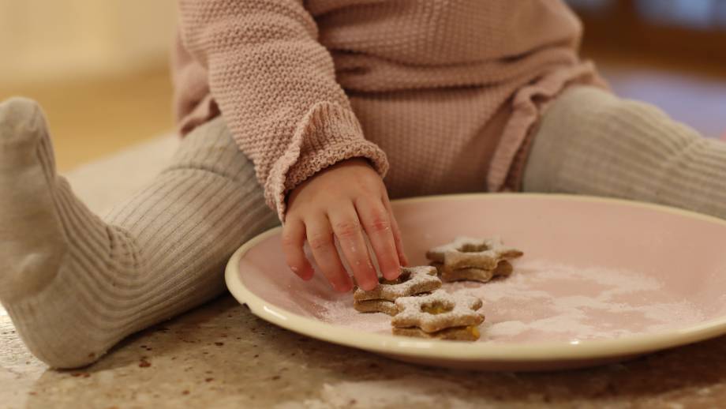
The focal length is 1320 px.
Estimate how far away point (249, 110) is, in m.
0.902
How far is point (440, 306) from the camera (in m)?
0.779
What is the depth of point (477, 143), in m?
1.023
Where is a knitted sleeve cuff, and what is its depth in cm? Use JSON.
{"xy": [319, 151], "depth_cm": 84.7}
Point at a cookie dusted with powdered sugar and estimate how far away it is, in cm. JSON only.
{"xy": [437, 312], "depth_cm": 77.6}
